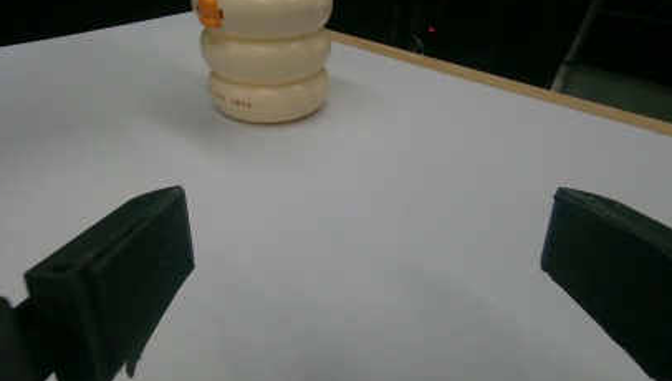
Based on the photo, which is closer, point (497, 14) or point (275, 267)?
point (275, 267)

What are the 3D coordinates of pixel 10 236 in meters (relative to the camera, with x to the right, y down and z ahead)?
(-0.169, 0.024, 0.186)

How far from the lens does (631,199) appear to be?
22.8 centimetres

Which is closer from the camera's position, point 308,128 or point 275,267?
point 275,267

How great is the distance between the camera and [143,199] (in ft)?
0.267

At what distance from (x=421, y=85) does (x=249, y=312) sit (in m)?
0.288

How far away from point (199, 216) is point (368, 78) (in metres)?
0.239

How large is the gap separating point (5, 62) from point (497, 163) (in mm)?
477

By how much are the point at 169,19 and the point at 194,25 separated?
4.9 centimetres

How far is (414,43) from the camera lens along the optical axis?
1.822 metres

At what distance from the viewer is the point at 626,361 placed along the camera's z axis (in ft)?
0.477

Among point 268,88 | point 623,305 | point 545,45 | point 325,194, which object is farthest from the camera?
point 545,45

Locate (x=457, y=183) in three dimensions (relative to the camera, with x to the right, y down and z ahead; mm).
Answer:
(80, -5, 236)

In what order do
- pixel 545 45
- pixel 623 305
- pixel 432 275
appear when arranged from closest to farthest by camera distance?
pixel 623 305 < pixel 432 275 < pixel 545 45

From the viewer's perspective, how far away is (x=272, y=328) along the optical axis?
15.2 cm

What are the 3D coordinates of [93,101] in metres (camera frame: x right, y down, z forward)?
(-0.208, -0.076, 0.307)

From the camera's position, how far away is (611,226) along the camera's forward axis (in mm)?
64

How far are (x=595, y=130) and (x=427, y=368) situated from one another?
269 millimetres

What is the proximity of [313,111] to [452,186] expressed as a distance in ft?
0.426

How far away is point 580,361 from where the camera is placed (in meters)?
0.145

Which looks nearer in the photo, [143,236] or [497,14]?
[143,236]

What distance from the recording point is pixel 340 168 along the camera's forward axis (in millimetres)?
244

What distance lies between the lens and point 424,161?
0.254 meters
